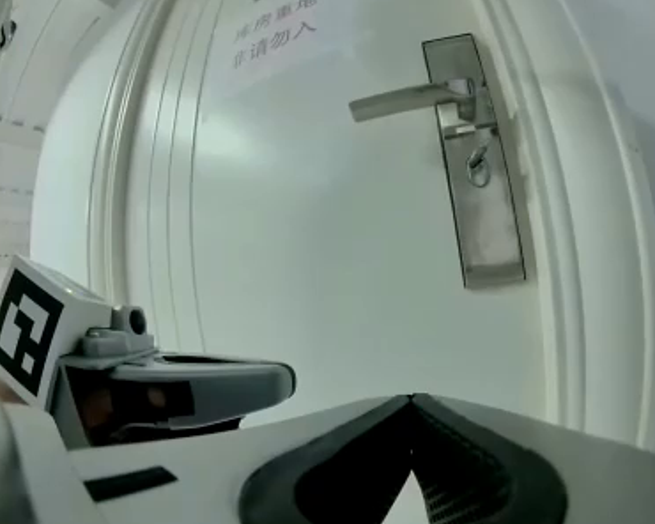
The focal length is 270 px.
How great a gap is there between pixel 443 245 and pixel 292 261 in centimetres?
20.0

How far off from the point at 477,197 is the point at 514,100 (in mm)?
119

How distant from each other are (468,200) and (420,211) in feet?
0.18

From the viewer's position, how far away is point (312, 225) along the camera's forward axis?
0.36 m

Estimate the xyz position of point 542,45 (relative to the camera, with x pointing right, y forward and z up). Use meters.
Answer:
(0.216, 0.185, 0.251)

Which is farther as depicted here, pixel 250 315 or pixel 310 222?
pixel 250 315

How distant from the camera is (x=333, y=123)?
13.83 inches

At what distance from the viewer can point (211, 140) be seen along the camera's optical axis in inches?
18.56

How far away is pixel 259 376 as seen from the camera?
16.0 centimetres

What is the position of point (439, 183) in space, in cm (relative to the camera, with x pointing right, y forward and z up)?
(12.4, 28.0, 9.2)

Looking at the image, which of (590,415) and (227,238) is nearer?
(590,415)

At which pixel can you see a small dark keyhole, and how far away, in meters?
(477, 174), 0.250 meters

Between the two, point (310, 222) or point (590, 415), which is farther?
point (310, 222)

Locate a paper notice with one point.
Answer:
[275,25]

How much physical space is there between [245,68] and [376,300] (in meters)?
0.47

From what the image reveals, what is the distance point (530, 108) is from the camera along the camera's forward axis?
0.666 ft

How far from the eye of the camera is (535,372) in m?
0.22

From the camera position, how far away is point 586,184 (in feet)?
0.56

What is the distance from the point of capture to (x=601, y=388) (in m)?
0.16
